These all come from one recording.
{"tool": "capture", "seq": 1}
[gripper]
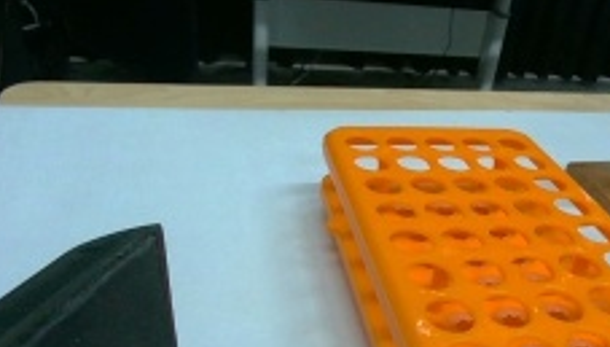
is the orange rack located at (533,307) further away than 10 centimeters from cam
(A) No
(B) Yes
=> (B)
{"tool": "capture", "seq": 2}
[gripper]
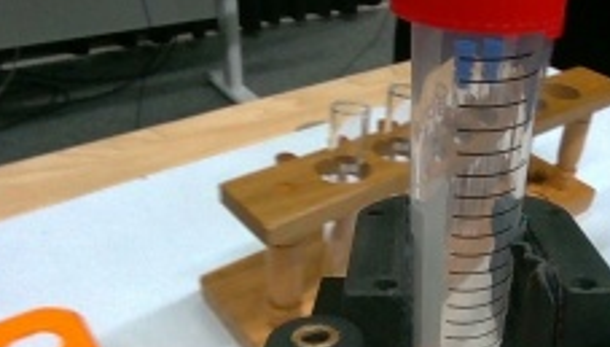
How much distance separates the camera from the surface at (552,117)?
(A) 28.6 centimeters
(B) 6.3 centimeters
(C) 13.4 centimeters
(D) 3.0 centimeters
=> (A)
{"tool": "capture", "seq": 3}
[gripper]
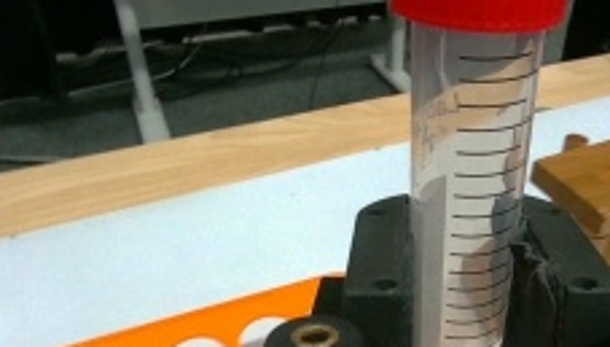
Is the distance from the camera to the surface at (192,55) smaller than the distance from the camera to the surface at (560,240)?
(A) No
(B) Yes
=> (A)
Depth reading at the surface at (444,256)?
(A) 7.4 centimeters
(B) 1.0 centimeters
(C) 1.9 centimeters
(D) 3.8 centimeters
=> (A)
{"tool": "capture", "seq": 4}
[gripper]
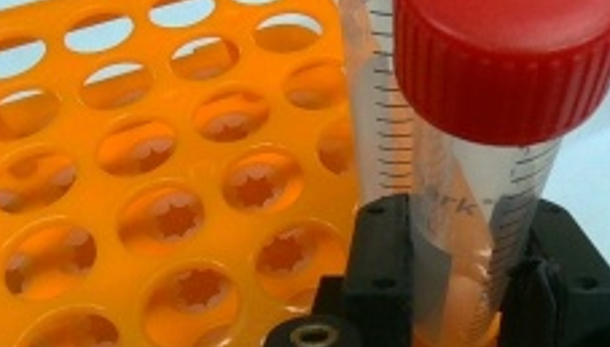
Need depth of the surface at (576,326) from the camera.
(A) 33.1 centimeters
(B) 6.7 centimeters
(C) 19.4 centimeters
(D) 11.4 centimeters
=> (B)
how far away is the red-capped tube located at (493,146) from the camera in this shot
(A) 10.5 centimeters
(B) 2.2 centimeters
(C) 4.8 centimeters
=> (C)
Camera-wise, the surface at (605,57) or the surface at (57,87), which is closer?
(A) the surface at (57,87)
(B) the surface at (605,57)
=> (B)
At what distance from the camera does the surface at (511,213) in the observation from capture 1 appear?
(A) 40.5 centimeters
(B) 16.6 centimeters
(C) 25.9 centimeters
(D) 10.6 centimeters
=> (C)
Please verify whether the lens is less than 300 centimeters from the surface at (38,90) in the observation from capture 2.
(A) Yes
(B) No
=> (A)
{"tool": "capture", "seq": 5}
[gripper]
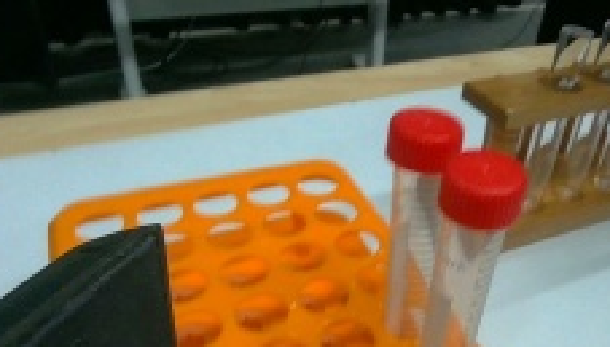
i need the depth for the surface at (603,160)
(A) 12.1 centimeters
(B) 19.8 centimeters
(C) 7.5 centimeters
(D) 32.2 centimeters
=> (D)
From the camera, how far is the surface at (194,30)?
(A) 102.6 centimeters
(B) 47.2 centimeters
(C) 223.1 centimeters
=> (C)
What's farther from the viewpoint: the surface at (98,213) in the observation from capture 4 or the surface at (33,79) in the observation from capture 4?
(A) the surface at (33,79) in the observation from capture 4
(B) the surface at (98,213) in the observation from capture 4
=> (A)
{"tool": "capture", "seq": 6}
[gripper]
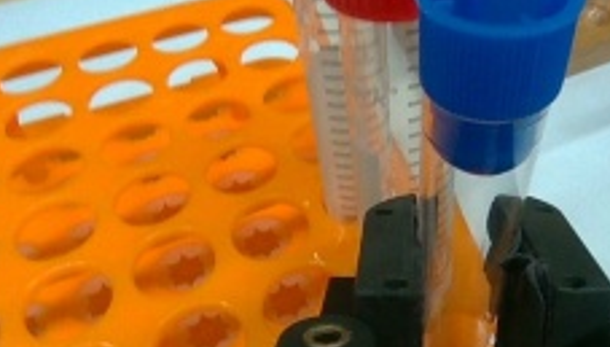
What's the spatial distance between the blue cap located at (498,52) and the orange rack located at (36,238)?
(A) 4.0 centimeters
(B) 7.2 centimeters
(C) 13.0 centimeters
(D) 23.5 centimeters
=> (C)
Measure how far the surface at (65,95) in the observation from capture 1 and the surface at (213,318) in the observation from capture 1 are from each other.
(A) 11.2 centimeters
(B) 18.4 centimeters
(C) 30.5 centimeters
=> (C)
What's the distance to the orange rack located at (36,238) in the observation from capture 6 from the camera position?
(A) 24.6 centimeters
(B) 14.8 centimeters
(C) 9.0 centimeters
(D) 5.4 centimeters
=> (B)
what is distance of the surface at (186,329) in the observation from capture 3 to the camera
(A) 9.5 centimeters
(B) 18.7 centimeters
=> (B)
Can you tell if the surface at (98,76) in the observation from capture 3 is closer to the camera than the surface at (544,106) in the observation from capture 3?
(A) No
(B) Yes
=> (A)
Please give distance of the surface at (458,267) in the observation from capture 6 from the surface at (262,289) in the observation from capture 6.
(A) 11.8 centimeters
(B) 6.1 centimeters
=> (B)
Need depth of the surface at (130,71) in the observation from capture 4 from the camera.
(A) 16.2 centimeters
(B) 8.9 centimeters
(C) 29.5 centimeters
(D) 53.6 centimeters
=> (A)
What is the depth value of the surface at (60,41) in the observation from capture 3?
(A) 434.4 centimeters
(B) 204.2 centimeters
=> (B)
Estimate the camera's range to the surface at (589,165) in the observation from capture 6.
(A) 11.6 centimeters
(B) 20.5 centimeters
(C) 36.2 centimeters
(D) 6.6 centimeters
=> (B)
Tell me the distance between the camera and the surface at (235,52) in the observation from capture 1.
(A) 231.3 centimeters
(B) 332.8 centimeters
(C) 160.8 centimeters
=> (A)
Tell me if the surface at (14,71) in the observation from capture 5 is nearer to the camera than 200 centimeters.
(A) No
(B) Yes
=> (B)
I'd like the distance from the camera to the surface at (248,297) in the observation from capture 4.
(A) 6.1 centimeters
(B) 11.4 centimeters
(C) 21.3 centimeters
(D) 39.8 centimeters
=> (B)
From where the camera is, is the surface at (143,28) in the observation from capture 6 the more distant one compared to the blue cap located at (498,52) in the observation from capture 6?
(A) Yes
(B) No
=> (A)
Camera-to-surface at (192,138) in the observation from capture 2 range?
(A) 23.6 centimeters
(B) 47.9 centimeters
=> (B)
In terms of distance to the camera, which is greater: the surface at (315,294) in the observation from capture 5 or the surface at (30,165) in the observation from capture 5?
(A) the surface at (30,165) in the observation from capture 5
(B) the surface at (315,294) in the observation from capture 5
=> (A)
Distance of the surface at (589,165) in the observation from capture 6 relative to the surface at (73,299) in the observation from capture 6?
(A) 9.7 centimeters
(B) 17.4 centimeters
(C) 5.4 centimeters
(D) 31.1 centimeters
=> (B)
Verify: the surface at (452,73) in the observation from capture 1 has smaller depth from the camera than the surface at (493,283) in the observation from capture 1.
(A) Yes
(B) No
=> (B)
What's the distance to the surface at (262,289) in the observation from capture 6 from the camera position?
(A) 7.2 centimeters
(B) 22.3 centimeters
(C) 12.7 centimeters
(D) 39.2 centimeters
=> (C)
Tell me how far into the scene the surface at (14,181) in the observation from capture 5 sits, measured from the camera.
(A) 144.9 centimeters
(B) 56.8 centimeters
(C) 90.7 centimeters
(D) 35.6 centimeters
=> (D)
